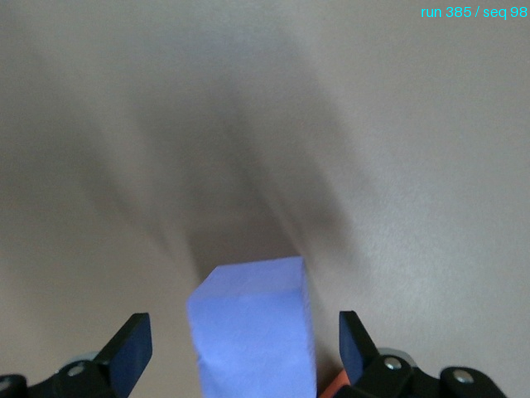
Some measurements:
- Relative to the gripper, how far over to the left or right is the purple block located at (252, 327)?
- Right by 0.4 cm
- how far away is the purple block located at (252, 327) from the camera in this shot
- 15.3 cm
